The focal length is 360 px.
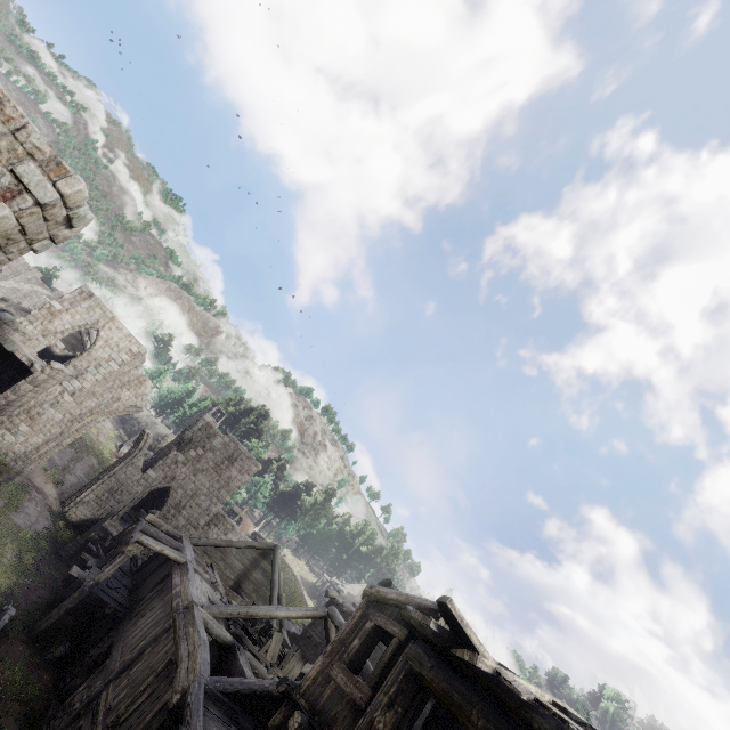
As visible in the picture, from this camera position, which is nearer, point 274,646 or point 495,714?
point 495,714

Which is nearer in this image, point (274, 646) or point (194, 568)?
point (274, 646)

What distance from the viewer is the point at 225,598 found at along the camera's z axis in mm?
17766

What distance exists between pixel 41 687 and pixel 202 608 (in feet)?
21.5

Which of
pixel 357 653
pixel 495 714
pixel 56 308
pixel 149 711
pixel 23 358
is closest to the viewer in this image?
pixel 495 714

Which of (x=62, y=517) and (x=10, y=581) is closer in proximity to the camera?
(x=10, y=581)

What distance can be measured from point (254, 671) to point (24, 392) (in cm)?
1939

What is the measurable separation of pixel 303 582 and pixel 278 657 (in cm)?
5154

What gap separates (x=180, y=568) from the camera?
55.9ft

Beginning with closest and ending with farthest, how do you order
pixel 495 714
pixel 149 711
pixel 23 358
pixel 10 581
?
pixel 495 714, pixel 149 711, pixel 10 581, pixel 23 358

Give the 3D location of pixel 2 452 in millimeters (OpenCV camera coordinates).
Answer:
(-22867, 5510, 23047)

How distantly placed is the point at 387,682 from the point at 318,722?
1.71 m

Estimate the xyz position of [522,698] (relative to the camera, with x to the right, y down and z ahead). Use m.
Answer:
(2.28, 4.81, 5.26)

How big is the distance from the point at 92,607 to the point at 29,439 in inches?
468

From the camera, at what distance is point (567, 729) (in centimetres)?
453

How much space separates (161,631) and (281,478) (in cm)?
6647

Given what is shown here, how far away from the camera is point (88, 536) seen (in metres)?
23.1

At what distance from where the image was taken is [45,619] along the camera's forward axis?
595 inches

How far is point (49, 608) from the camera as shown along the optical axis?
662 inches

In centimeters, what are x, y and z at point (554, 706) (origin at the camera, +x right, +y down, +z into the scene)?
(309, 555, 593)

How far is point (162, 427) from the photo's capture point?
62.1 metres

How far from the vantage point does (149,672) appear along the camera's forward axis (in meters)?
11.3

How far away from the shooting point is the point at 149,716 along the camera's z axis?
9414mm
